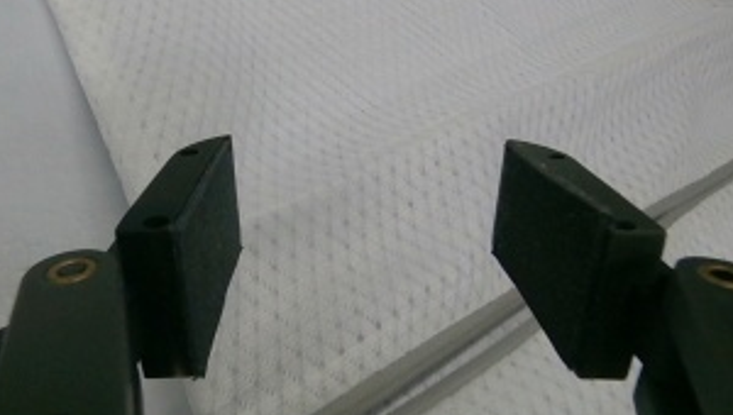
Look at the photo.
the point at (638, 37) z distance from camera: 30 cm
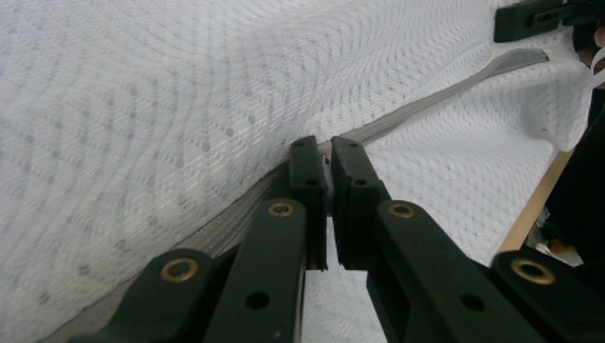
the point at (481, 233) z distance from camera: 18 cm
